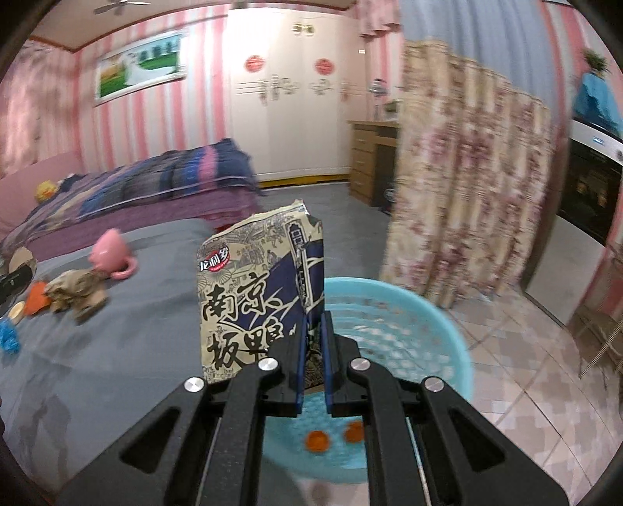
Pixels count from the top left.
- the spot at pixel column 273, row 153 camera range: 234cm.
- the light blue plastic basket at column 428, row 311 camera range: 26cm.
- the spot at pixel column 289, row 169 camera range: 249cm.
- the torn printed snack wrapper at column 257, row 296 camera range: 13cm.
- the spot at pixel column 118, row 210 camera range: 89cm.
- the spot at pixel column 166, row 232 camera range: 45cm.
